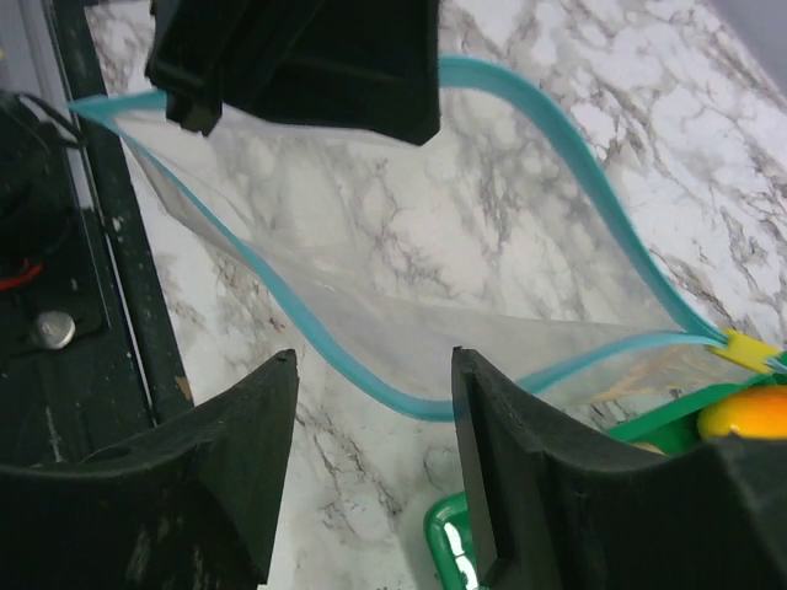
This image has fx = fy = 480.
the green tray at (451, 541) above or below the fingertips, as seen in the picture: below
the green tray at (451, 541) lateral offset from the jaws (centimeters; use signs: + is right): 4.2
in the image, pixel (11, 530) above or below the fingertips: below
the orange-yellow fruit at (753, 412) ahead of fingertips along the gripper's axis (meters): 0.087
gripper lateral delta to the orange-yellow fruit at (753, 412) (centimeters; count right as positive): 28.1
